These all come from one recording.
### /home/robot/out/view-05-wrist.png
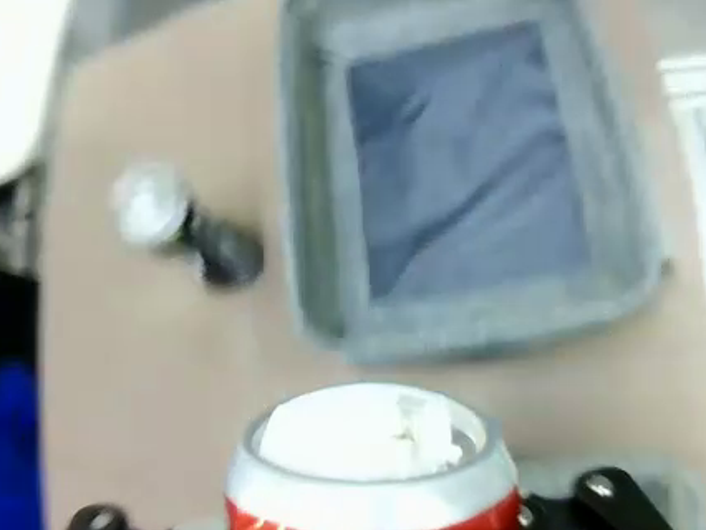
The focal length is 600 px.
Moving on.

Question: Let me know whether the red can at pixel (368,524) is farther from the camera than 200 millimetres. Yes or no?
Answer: No

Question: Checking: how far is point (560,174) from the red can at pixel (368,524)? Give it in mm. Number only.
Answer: 370

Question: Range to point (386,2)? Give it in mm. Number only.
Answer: 461

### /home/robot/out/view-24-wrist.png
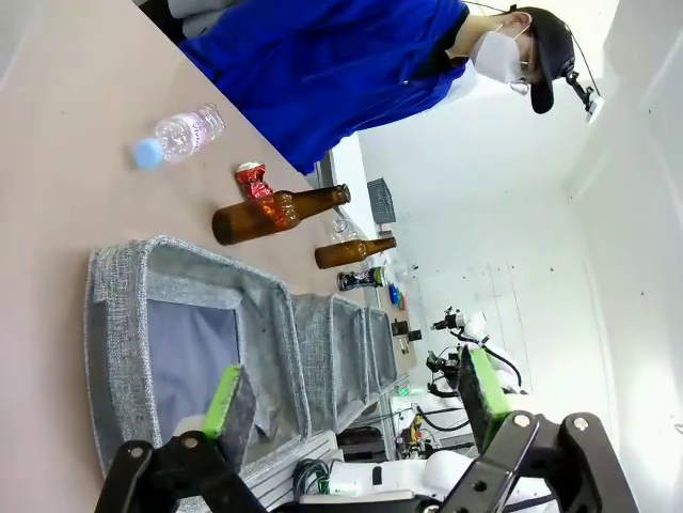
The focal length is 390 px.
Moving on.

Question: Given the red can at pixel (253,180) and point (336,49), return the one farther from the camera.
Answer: point (336,49)

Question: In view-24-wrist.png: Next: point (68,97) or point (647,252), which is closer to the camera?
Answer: point (68,97)

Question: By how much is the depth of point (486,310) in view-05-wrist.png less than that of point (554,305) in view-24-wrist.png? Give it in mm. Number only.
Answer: 2861

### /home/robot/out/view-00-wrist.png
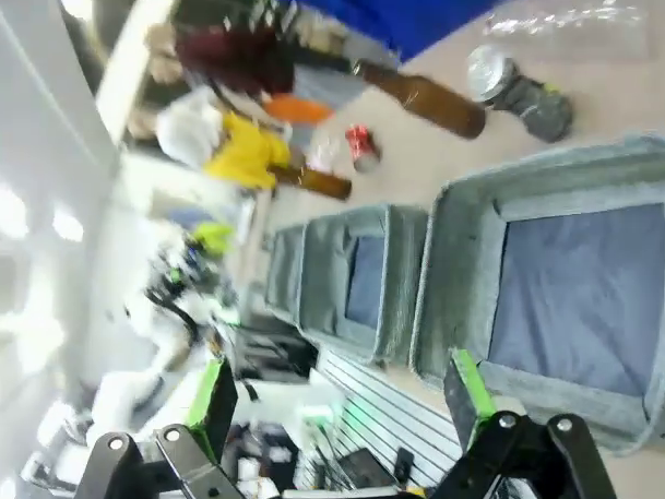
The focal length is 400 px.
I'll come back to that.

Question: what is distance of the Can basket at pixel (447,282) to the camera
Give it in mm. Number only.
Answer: 441

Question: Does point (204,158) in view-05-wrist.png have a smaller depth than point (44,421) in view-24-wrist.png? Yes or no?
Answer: No

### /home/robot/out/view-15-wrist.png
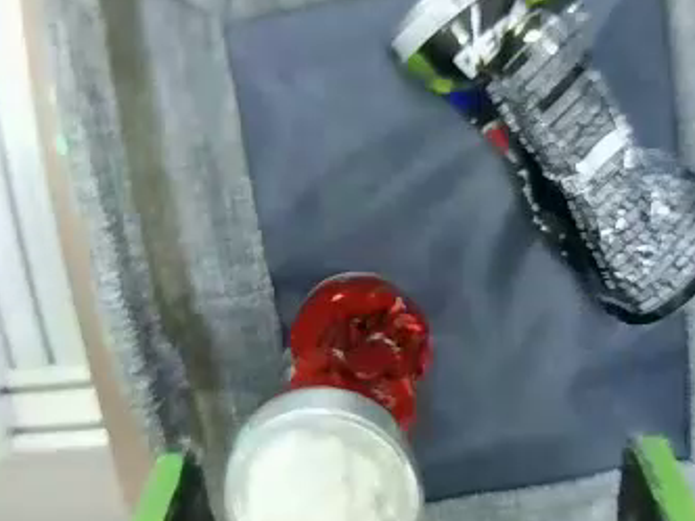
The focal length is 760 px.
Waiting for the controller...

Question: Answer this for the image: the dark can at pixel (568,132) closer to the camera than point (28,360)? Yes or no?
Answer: Yes

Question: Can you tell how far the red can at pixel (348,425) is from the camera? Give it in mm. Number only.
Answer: 169

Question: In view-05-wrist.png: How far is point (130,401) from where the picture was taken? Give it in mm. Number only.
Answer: 494

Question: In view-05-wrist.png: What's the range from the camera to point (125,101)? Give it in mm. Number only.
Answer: 583

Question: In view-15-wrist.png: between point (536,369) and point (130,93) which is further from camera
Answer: point (536,369)

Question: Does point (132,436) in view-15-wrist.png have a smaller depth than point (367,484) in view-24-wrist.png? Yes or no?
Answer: Yes

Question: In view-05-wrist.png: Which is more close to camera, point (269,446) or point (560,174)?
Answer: point (269,446)

